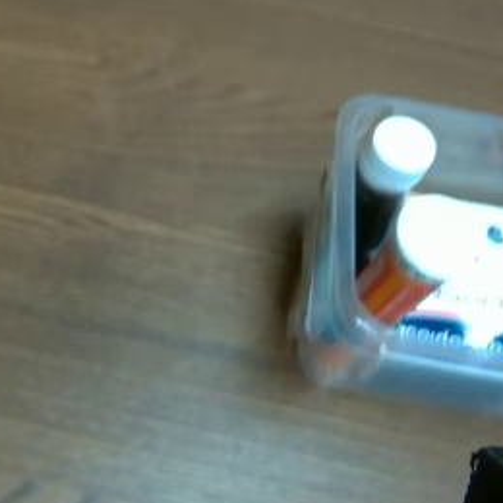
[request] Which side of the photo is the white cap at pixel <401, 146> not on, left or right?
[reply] Left.
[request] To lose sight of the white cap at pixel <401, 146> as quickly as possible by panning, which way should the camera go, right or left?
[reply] Left.
